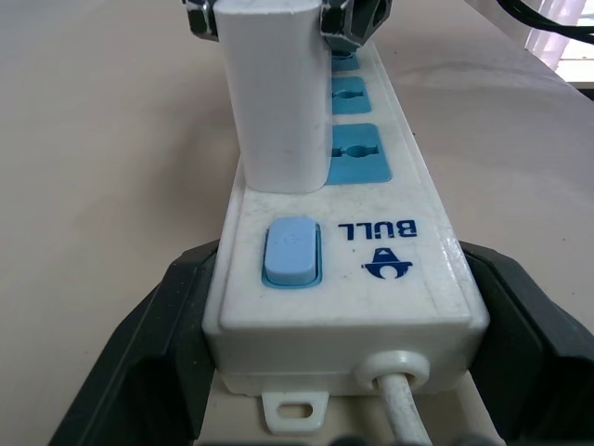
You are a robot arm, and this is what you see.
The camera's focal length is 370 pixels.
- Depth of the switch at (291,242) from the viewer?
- 8.0 cm
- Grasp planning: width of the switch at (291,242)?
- 1.1 cm
